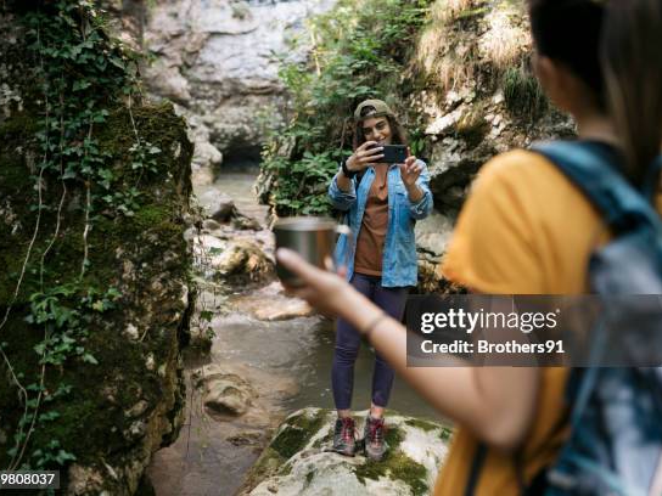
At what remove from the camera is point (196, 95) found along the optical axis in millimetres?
16161

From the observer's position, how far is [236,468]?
374 centimetres

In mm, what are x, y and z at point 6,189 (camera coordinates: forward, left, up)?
(2876, 1729, 315)

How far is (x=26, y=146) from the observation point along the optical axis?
2.93 m

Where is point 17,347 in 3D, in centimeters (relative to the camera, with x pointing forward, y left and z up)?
(261, 152, -48)

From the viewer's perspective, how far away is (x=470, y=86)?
17.3 ft

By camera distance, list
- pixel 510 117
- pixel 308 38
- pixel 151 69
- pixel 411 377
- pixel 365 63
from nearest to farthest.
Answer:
pixel 411 377, pixel 510 117, pixel 365 63, pixel 308 38, pixel 151 69

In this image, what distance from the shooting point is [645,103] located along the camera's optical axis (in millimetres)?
771

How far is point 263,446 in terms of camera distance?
4.05 m

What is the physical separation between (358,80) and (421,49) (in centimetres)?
77

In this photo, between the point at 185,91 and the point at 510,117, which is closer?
the point at 510,117

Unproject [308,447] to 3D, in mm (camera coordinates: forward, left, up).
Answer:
(3182, 133, -1192)

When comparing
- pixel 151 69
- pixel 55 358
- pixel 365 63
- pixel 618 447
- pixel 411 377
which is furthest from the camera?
pixel 151 69

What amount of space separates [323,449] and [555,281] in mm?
2553

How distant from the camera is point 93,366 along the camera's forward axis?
8.61 ft

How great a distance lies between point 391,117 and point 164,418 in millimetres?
2086

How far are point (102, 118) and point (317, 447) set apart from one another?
88.7 inches

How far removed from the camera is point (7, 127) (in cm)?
292

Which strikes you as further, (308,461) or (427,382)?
(308,461)

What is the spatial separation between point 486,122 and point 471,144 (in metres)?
0.24

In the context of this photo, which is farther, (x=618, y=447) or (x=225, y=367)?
(x=225, y=367)

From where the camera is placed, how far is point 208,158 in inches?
555

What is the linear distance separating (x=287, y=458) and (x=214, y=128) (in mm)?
14147
